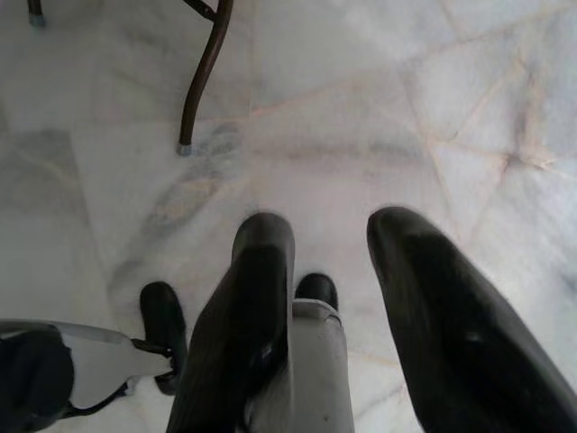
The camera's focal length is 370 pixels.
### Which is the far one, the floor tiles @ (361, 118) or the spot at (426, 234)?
the floor tiles @ (361, 118)

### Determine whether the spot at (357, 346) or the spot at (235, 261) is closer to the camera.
the spot at (235, 261)

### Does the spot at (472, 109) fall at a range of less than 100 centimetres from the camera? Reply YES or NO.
YES

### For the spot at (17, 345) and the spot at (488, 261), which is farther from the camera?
the spot at (488, 261)

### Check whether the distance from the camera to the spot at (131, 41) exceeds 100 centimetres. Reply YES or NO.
NO

